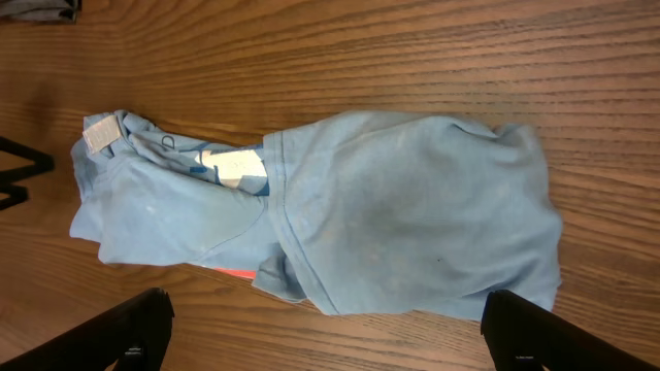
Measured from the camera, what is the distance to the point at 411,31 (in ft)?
0.832

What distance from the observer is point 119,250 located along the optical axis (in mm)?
340

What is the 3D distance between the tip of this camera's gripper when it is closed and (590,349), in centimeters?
5.9

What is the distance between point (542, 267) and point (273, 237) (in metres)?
0.200

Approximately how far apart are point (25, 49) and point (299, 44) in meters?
0.372

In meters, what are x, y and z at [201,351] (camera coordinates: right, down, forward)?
(-0.139, 0.186, 0.368)

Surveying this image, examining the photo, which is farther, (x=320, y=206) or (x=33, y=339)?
(x=33, y=339)

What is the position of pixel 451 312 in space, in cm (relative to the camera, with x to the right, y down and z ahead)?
(9.3, 9.7, 24.9)

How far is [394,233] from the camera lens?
244 millimetres

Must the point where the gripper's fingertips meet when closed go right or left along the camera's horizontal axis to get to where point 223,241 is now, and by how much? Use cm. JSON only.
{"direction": "left", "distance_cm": 9.6}

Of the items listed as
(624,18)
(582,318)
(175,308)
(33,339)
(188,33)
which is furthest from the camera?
(33,339)

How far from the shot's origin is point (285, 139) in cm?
27.3

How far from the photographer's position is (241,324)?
0.344 m

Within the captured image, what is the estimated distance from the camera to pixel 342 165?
0.255 m

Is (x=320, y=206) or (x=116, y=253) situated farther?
(x=116, y=253)

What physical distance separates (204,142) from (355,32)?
174mm

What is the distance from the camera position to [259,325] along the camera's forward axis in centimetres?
33.6

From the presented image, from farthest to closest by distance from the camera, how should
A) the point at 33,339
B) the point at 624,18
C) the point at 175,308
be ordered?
1. the point at 33,339
2. the point at 175,308
3. the point at 624,18

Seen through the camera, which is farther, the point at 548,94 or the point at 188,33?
the point at 188,33

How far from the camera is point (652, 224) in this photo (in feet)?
0.713

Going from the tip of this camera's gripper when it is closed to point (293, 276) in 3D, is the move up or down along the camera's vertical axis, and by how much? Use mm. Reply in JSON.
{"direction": "down", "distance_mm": 44}

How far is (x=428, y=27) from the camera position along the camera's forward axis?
0.818 ft

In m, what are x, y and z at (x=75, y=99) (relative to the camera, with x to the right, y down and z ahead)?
(-0.294, -0.099, 0.388)

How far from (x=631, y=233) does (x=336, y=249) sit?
0.662 feet

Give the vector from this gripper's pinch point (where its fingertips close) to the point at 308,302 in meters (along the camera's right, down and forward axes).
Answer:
(-0.017, 0.076, 0.218)

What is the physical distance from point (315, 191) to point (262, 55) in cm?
13.6

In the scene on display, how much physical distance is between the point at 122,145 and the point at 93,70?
0.114 meters
